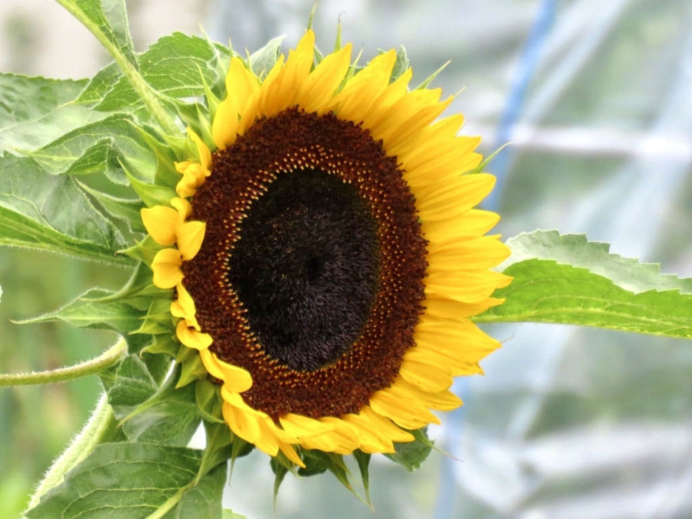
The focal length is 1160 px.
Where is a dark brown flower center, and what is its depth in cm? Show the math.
Location: (308, 264)
Edges: (293, 109), (320, 415)
Apparent size = √((320 − 293)² + (415 − 109)²) = 307 px
Physical size ≈ 14.0 cm
Depth = focal length × physical size / apparent size = 1160 × 14.0 / 307 = 52.9 cm
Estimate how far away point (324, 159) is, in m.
0.538
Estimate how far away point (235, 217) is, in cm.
49.9
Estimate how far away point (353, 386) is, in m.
0.536
